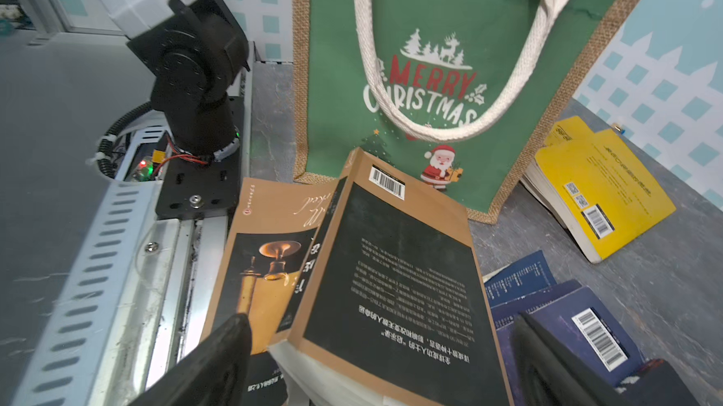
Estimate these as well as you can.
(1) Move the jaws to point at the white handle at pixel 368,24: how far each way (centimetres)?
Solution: left by 1.2, up by 9.1
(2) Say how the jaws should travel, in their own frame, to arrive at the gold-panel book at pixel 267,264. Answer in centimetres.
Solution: left by 10.7, down by 9.2, forward by 13.0
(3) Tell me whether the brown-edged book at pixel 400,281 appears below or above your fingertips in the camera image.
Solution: above
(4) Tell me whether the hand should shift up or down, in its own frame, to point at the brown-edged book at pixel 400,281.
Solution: down
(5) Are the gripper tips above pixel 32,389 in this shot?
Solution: yes
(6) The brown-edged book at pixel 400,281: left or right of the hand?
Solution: right
